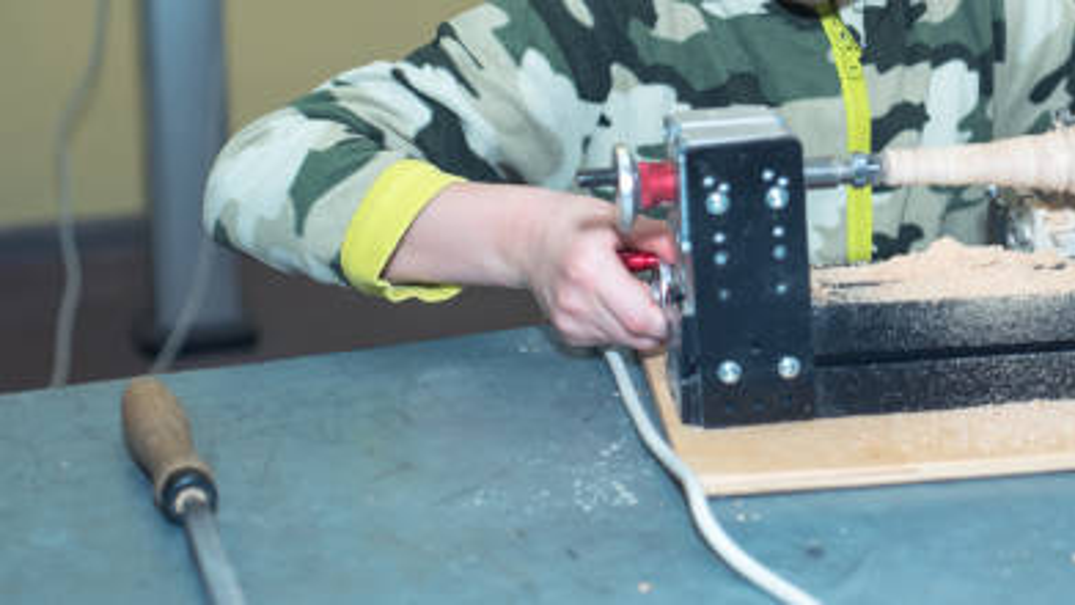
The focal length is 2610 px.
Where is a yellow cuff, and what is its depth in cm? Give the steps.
Position in the image: (391, 229)
Edges: (372, 295), (411, 160)
Size in pixels = √((411 − 372)² + (295 − 160)²) = 141 px
Actual size ≈ 7.0 cm
Distance = focal length × actual size / size in pixels = 2610 × 7.0 / 141 = 129.6 cm
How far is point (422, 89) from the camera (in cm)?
139.6
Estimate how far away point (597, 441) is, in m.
1.254
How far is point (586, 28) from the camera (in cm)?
145.0
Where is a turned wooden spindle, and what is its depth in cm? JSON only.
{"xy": [1024, 163], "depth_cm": 125.2}
